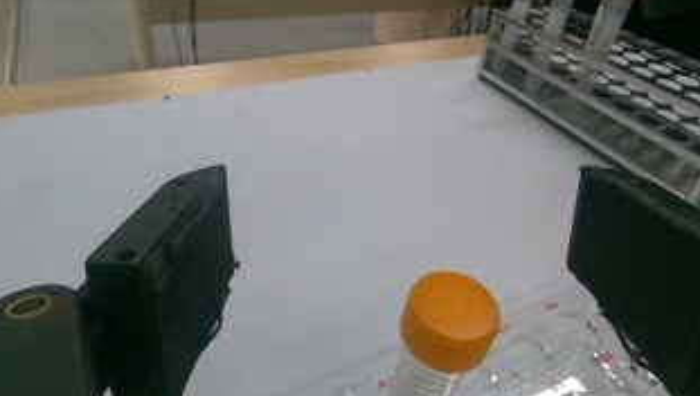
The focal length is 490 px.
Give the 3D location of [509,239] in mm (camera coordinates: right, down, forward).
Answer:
(103, 27, 316)

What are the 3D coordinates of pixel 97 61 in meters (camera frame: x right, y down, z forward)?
(-1.051, -0.569, 2.016)

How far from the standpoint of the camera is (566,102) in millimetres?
425

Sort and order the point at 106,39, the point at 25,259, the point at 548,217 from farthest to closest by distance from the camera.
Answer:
the point at 106,39 > the point at 548,217 > the point at 25,259

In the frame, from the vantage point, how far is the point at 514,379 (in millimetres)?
155

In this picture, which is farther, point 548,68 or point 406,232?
point 548,68

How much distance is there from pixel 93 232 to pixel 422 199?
0.683 ft

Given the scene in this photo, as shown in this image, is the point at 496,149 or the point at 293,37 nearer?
the point at 496,149

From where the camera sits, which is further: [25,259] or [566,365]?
[25,259]

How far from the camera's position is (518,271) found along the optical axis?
0.294 meters

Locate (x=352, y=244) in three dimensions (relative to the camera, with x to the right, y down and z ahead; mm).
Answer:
(1, 28, 298)

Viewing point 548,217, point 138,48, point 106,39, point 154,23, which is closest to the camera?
point 548,217

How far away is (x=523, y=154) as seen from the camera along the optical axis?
401mm

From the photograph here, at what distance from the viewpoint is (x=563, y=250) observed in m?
0.312

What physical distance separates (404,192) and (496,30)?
234 mm

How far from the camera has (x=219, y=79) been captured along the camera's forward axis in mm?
497

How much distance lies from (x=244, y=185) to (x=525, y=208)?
0.196 metres

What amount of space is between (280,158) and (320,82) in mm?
139

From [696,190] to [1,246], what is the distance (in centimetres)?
44.2

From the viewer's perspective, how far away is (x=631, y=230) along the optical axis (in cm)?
8.9

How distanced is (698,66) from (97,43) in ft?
7.677

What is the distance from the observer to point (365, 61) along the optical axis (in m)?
0.573

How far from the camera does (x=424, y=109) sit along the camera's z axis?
446mm
